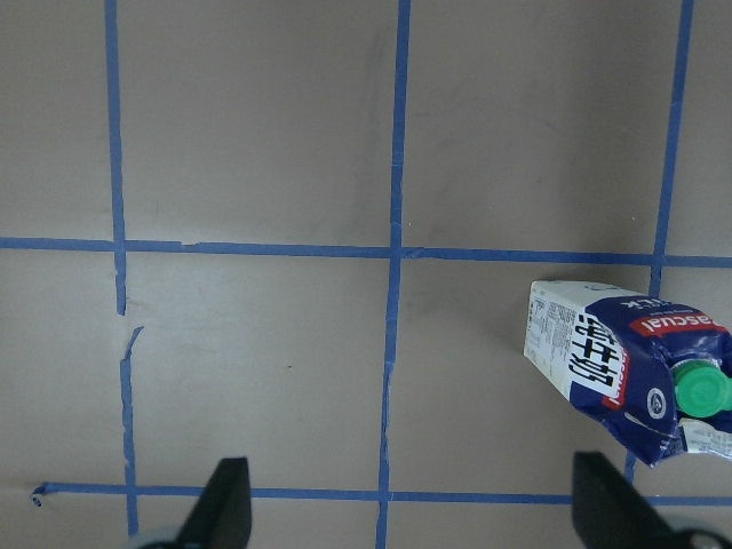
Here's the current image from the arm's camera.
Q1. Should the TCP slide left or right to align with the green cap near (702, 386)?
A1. Right

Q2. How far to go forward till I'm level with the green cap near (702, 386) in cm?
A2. 13.6 cm

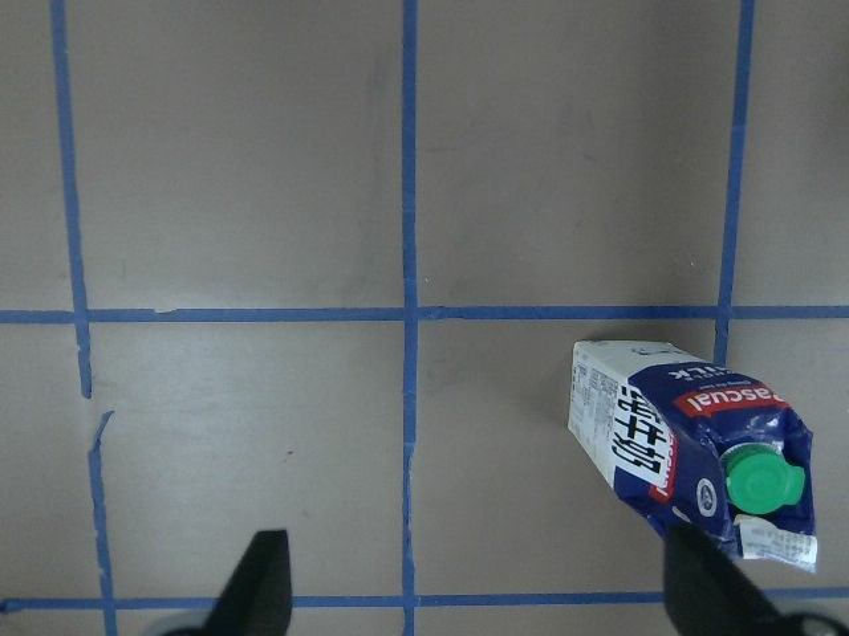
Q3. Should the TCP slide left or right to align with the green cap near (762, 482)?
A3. Right

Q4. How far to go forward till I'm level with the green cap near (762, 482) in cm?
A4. 12.3 cm

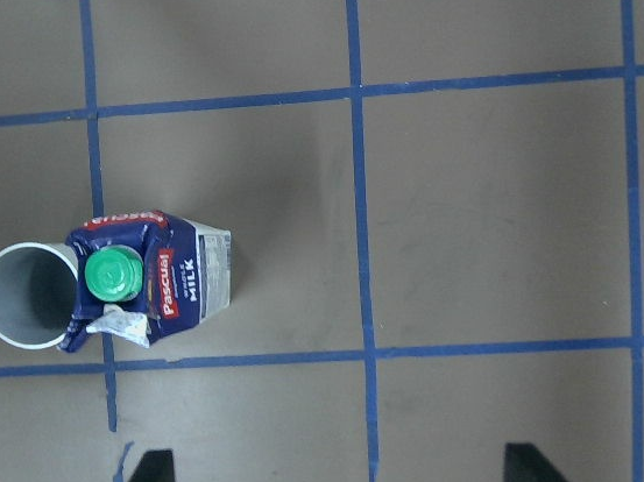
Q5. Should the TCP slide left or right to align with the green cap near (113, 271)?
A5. Left

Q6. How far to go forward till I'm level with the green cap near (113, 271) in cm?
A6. 15.1 cm

